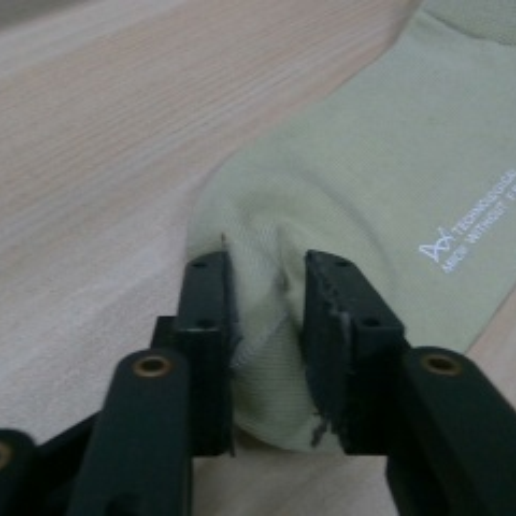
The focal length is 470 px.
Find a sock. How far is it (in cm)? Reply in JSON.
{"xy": [418, 177], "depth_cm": 14.2}
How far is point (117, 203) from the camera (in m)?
0.13
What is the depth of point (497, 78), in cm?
16.0
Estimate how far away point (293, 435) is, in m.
0.10
